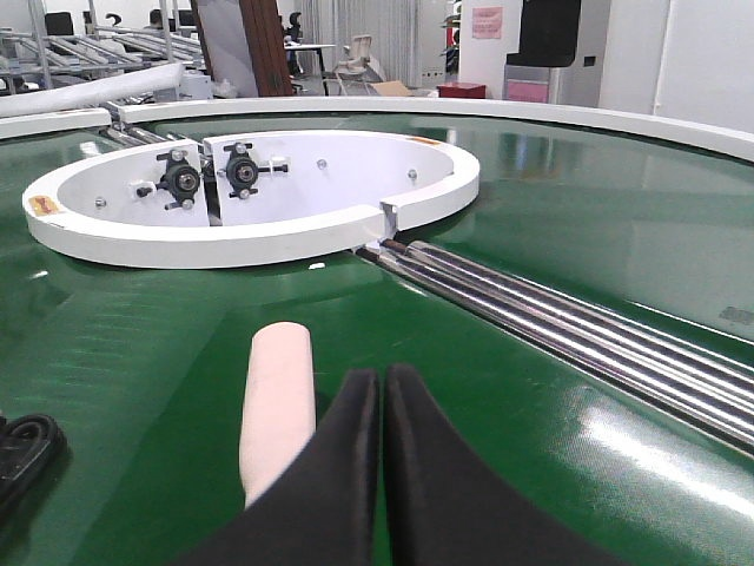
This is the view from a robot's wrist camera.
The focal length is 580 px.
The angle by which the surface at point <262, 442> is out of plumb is 76 deg.
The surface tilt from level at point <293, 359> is 6 deg.
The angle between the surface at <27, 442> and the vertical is 73 deg.
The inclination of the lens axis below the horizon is 25 deg.
